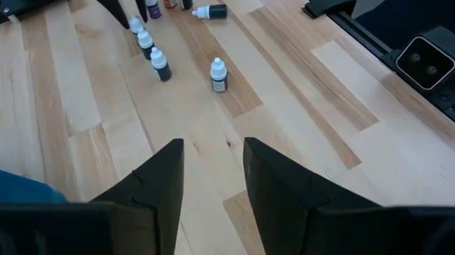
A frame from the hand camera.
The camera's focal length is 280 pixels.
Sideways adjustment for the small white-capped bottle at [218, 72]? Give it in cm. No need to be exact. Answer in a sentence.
The horizontal offset in the image from the tool tip to the small white-capped bottle at [218, 72] is 2 cm right.
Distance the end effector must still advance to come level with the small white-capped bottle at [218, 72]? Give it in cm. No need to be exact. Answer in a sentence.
Looking down the gripper's axis, the fingertips are behind the small white-capped bottle at [218, 72] by 20 cm.
